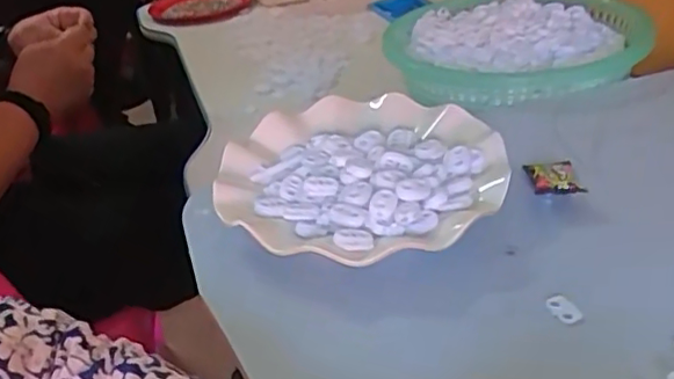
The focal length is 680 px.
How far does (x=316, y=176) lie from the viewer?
0.436 meters

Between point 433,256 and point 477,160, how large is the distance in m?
0.098

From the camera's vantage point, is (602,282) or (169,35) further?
(169,35)

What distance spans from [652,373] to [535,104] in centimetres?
30.0

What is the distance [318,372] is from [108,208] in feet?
2.212

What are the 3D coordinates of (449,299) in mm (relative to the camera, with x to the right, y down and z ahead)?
(59, 58, 359)

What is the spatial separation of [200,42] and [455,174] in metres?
0.709

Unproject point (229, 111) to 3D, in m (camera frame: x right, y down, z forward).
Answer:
(-0.122, -0.088, 0.767)

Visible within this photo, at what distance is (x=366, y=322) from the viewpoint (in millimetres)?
361

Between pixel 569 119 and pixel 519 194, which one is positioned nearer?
pixel 519 194

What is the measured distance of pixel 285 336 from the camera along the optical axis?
36.3 cm

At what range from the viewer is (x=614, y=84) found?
55.9 cm

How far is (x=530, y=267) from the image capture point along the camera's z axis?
1.258 feet

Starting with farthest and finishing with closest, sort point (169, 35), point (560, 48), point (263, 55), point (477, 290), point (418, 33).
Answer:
point (169, 35) → point (263, 55) → point (418, 33) → point (560, 48) → point (477, 290)

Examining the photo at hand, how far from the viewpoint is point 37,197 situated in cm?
96.1

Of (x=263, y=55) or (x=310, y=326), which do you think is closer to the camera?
(x=310, y=326)

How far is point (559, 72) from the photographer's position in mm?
540

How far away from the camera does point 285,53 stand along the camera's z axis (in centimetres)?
94.2

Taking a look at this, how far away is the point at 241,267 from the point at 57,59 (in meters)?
0.547

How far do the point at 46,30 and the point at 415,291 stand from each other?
0.730 m

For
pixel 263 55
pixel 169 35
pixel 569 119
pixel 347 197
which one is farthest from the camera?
pixel 169 35

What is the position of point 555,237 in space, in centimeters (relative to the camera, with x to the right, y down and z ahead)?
(12.9, 2.8, 40.2)

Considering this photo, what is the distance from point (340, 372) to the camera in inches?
13.84
